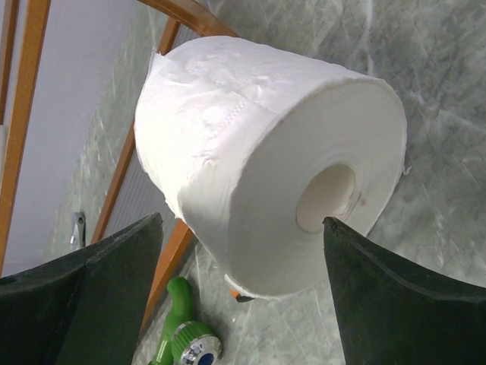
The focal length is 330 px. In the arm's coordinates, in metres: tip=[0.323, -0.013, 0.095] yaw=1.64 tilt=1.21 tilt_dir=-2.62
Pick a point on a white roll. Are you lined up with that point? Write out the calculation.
White roll: pixel (270, 129)
Spot straight below the gripper: (240, 222)
Gap right in the image ≈ 0.042 m
Gap up in the image ≈ 0.030 m
Image right, in the arm's axes = (cos(yaw), sin(yaw)) = (cos(1.64), sin(1.64)) = (-0.069, 0.998)
Image up, in the arm's axes = (-sin(yaw), cos(yaw)) = (-0.998, -0.069)
Move = gap right × image right + gap up × image up = 0.042 × (-0.069, 0.998) + 0.030 × (-0.998, -0.069) = (-0.033, 0.040) m
New position = tip + move = (0.323, -0.013) + (-0.033, 0.040) = (0.290, 0.027) m
Length of the move = √((-0.033)² + 0.040²) = 0.052 m
Lined up (within 0.02 m)? 0.052 ≥ 0.02, so no
